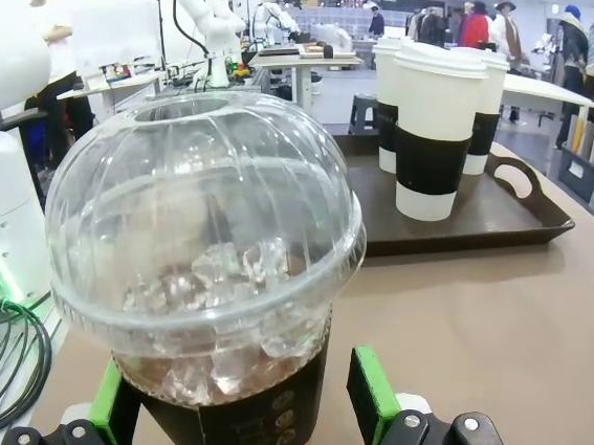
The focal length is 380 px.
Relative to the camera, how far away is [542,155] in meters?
3.221

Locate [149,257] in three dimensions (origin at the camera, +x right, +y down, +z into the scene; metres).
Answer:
(-0.031, 0.007, 0.075)

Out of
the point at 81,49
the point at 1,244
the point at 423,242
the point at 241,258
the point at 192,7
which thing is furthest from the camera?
the point at 192,7

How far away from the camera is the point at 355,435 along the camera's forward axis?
0.620 feet

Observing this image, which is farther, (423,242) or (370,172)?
(370,172)

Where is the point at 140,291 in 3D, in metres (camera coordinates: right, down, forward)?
(-0.032, 0.014, 0.073)

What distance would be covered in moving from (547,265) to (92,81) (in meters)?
2.110

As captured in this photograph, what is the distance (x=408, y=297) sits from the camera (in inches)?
11.38

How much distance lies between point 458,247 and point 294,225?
29.6 centimetres

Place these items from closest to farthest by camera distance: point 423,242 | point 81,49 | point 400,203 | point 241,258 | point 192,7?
point 241,258
point 423,242
point 400,203
point 81,49
point 192,7

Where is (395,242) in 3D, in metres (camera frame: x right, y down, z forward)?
(0.085, 0.017, 0.321)

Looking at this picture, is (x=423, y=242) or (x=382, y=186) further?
(x=382, y=186)

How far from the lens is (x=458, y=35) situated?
5376 millimetres

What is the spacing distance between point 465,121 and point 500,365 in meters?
0.212

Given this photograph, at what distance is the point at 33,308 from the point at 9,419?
196 millimetres

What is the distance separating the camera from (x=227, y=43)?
214.4 centimetres

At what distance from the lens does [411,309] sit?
0.914 feet

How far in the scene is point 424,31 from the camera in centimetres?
568.9

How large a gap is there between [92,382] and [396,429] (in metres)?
0.213

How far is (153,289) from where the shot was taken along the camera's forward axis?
0.074 meters

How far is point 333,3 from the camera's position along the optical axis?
512.1cm

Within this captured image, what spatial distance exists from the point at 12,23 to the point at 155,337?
0.572 metres

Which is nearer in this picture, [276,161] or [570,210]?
[276,161]
